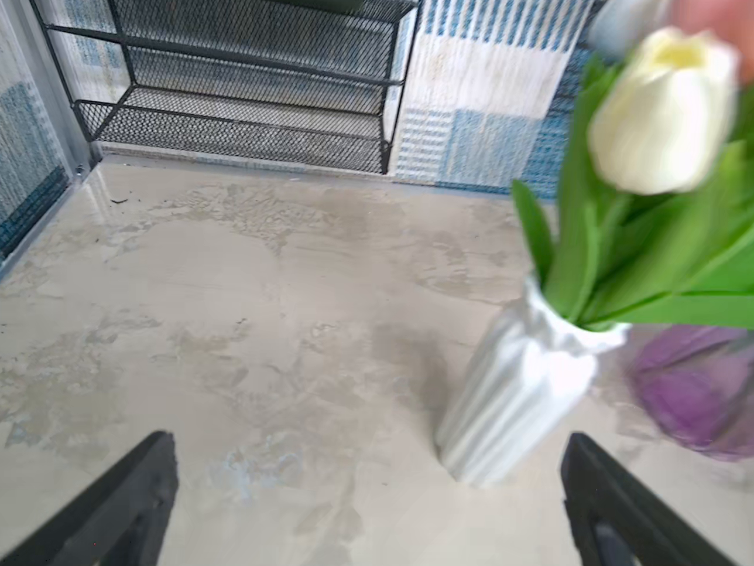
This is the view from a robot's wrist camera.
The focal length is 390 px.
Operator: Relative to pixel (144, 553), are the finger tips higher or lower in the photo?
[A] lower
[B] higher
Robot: [B]
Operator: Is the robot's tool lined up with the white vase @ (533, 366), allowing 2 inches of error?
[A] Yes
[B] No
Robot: [B]
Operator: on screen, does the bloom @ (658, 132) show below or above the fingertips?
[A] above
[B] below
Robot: [A]
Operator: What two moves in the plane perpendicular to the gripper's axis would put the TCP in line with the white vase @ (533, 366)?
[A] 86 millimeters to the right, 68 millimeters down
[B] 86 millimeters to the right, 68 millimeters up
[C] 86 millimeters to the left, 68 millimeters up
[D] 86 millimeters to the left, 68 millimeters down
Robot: [A]
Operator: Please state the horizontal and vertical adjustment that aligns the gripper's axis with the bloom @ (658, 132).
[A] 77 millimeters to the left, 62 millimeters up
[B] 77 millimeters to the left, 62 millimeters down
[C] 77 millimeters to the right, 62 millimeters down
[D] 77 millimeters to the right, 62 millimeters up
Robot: [D]
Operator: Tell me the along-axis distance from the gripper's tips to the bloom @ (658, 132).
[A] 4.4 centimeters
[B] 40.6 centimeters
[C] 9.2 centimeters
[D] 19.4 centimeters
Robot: [A]
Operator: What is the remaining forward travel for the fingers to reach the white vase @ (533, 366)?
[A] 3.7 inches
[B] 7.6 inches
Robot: [A]
